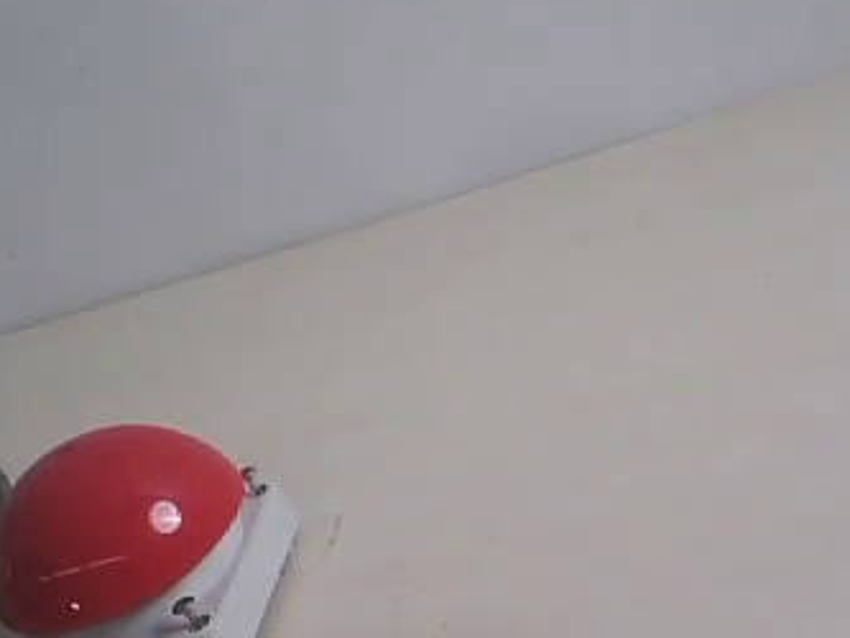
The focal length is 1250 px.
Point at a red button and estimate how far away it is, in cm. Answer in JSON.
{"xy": [118, 511], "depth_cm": 42.1}
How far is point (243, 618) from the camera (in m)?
0.428
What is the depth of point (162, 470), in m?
0.435
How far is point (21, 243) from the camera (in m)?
0.734
